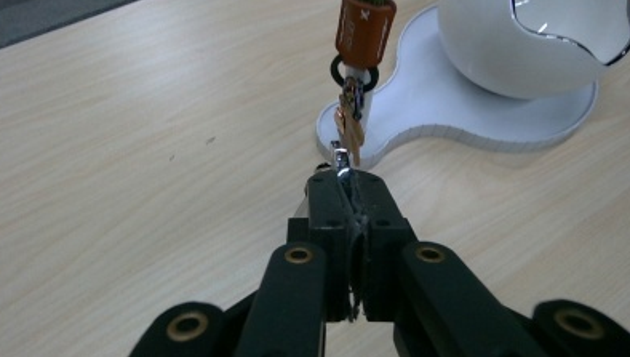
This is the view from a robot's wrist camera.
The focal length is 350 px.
<question>Locate the orange cylindrical tag and estimate the distance from the camera (cm). Not visible? Then just say missing.</question>
<answer>(365, 28), 15 cm</answer>
<question>What's the spatial distance between the spot at (296, 29) and the spot at (101, 178), in cm? Number only.</question>
<answer>22</answer>
<question>If you stretched a string from the spot at (125, 340) straight to the spot at (61, 50), how long would it be, in cm? Number only.</question>
<answer>28</answer>
